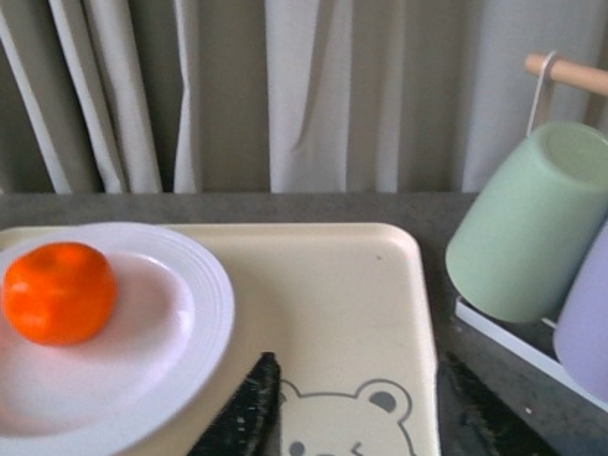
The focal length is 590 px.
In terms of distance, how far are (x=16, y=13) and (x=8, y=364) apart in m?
0.28

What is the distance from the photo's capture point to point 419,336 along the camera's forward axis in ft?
1.33

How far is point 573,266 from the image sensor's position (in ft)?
1.00

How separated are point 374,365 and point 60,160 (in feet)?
1.20

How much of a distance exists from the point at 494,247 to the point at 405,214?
0.21m

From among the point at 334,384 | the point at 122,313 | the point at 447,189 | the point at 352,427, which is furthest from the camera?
the point at 447,189

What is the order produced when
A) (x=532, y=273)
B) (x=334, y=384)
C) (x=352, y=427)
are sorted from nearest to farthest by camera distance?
(x=532, y=273)
(x=352, y=427)
(x=334, y=384)

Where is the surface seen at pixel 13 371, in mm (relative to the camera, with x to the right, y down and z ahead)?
(-201, 100, 403)

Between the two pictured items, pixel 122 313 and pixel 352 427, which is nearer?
pixel 352 427

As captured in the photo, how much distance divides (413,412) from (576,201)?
0.16 m

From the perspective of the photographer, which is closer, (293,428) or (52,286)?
(293,428)

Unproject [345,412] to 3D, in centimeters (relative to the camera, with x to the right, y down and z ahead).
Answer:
(2.6, 11.5, 36.0)

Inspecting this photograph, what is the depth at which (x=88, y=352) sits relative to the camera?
411 millimetres

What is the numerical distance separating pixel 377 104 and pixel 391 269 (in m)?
0.14

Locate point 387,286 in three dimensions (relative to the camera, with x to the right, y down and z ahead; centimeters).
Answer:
(6.5, 4.5, 45.0)

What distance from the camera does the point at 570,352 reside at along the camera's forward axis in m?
0.30

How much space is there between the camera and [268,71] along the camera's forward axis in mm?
488

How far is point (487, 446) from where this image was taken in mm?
76

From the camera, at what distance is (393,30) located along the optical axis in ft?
1.52

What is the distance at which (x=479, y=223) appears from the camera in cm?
33.4

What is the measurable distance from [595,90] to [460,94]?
192 millimetres

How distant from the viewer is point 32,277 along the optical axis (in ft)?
1.25

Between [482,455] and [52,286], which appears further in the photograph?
[52,286]
